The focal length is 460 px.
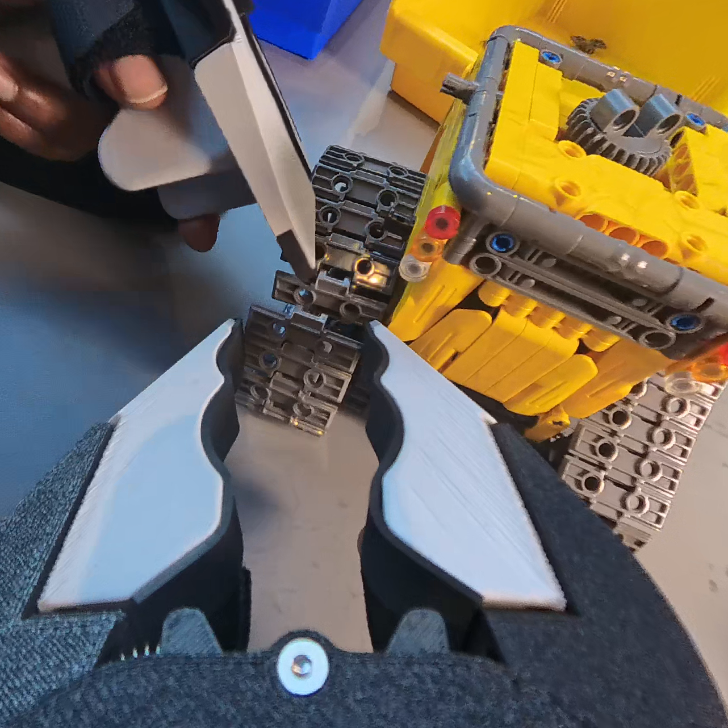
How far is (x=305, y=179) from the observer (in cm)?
14.1

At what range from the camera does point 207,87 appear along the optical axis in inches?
4.78

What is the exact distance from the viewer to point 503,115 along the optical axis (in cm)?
11.9

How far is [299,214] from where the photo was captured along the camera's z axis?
13.8 cm

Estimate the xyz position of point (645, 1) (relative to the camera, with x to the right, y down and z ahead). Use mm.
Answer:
(241, -320, 446)

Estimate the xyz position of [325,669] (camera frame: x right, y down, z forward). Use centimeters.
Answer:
(-0.5, 3.5, 5.2)

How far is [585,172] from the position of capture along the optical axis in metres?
0.116

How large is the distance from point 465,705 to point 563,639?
18 mm

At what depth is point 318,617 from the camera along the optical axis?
15.5cm

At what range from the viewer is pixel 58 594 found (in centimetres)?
5.7

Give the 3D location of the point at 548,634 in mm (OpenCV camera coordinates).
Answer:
(23, 35, 62)

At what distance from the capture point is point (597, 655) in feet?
0.198

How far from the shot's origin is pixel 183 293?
201mm
